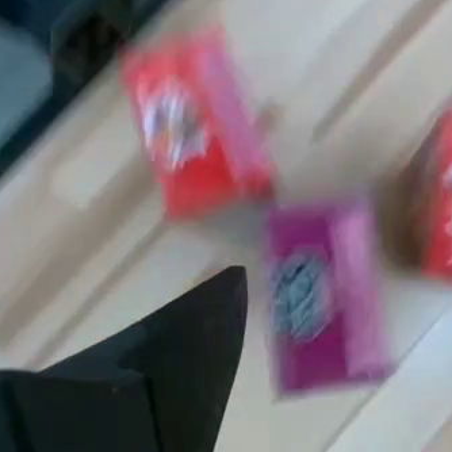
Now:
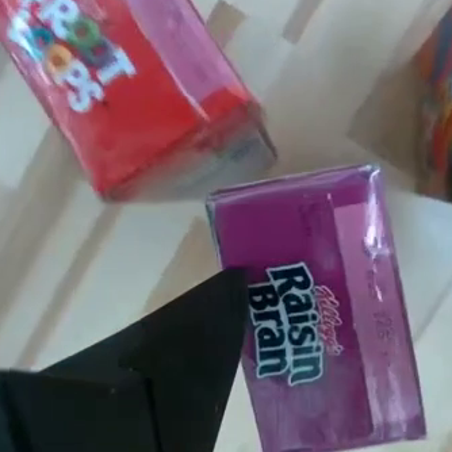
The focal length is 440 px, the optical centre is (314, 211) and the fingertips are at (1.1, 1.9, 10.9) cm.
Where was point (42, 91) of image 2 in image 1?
[151, 151]
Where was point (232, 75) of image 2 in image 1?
[264, 159]
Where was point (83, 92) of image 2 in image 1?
[174, 157]
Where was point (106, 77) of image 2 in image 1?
[188, 151]
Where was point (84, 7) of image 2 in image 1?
[187, 106]
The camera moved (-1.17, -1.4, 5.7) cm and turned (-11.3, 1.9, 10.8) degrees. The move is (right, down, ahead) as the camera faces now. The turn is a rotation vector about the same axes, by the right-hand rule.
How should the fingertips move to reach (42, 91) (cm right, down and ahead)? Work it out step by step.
In image 1: (151, 151)
Lens distortion: small
With the camera's turn undone = (151, 151) rotated by (11.3, -1.9, -10.8) degrees = (110, 94)
Disparity in x = 110 - 42 = 68 px
Pixels from centre = 110 - 314 = -204 px
Depth = (focal length * move right - pixels from centre * move ahead) / disparity = (440 * (-1.17) - (-204) * 5.7) / 68 = (-514.8 - (-1162.8)) / 68 = 648 / 68 = 9.5 cm
Right of the camera = (x - centre x) * depth / focal length = (42 - 314) * 9.5 / 440 = -5.9 cm
Down from the camera = (y - centre y) * depth / focal length = (91 - 211) * 9.5 / 440 = -2.6 cm
From the fingertips = (right, down, depth) - fingertips = (-5.9, -2.6, 9.5) - (1.1, 1.9, 10.9) = (-7.0, -4.5, -1.4) cm
Is that point where the fingertips would close? no
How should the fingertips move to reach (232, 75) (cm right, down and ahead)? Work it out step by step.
In image 1: (264, 159)
Lens distortion: small
With the camera's turn undone = (264, 159) rotated by (11.3, -1.9, -10.8) degrees = (229, 80)
Disparity in y = 80 - 75 = 5 px, too small to triangulate
Depth: about 10.2 cm
Right of the camera = (x - centre x) * depth / focal length = (232 - 314) * 10.2 / 440 = -1.9 cm
Down from the camera = (y - centre y) * depth / focal length = (75 - 211) * 10.2 / 440 = -3.2 cm
From the fingertips = (right, down, depth) - fingertips = (-1.9, -3.2, 10.2) - (1.1, 1.9, 10.9) = (-3.0, -5.1, -0.7) cm
Is that point where the fingertips would close? no
